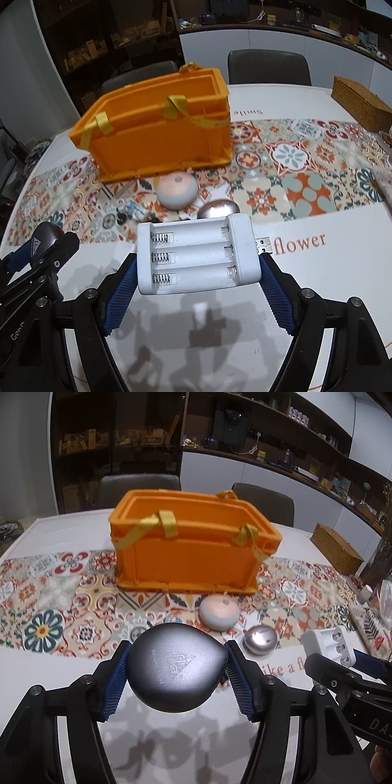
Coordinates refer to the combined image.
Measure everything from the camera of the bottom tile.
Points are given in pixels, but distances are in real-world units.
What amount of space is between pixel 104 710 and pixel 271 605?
0.387 meters

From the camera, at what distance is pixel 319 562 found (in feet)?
1.983

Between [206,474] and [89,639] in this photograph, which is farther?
[206,474]

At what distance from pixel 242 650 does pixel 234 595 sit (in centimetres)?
12.6

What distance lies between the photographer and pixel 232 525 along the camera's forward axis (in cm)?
45.4

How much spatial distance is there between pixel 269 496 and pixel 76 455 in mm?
1343

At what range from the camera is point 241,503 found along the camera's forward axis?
16.59 inches

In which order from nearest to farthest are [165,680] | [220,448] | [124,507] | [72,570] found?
[165,680]
[124,507]
[72,570]
[220,448]

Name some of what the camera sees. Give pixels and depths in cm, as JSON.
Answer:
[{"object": "grey teardrop-shaped case", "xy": [175, 666], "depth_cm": 9.0}, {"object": "shiny silver oval case", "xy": [259, 641], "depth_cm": 28.1}, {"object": "orange crate", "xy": [191, 546], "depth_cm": 29.1}]

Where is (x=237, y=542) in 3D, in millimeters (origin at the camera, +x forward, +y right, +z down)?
(284, 67, -73)

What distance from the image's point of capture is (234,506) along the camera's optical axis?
42.2 cm

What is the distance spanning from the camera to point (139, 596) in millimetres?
340

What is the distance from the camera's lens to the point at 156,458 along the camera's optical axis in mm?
1235

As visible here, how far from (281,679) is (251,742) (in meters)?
0.119

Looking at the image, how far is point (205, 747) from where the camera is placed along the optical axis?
0.175 m

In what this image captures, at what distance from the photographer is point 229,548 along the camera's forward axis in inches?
11.73

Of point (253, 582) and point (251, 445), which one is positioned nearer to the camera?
point (253, 582)

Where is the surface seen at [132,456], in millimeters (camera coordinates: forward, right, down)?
(1181, -487, -1098)
